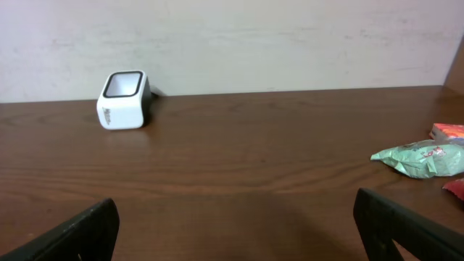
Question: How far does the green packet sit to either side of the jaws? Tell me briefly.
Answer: My estimate is 0.258 m right.

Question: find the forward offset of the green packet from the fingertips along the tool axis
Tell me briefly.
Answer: Something like 0.194 m.

